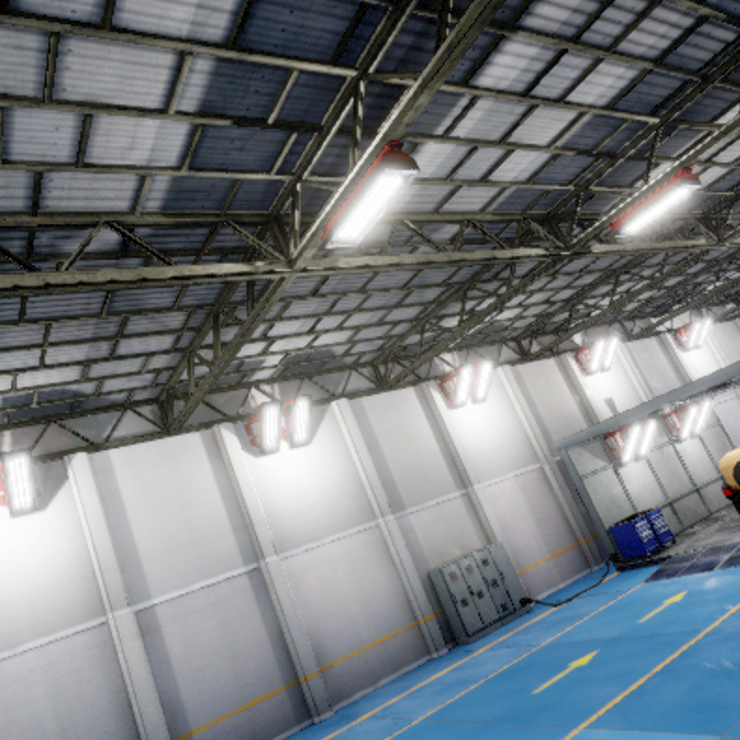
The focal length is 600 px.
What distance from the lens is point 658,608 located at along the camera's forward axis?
45.7 ft

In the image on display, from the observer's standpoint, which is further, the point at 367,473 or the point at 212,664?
the point at 367,473

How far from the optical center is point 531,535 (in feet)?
68.6

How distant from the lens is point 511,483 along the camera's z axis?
2151cm

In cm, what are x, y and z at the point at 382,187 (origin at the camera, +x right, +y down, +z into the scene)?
(10, -236, 821)

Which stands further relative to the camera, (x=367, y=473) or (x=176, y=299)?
(x=367, y=473)

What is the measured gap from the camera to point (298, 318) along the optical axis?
14.6 meters

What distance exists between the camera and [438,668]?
50.2 feet

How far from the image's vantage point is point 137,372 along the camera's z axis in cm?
1364

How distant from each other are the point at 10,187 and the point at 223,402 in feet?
32.9

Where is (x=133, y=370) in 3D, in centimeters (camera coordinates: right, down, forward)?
(-563, 4, 1356)

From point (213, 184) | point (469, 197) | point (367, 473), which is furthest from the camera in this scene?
point (367, 473)

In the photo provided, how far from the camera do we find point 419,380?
70.0 feet

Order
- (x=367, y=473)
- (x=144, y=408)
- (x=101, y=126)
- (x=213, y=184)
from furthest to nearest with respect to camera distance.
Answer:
(x=367, y=473), (x=144, y=408), (x=213, y=184), (x=101, y=126)

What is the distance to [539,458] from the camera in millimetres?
22831

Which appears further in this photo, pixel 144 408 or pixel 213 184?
pixel 144 408

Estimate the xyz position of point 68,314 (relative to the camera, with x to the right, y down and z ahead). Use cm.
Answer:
(-549, -99, 1032)

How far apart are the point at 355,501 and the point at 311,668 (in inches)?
194

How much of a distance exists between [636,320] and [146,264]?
88.3ft

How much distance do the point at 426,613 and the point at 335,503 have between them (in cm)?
407

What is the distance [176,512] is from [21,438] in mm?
4149

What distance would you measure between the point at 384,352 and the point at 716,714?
13649mm

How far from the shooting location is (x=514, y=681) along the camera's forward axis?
12076 mm
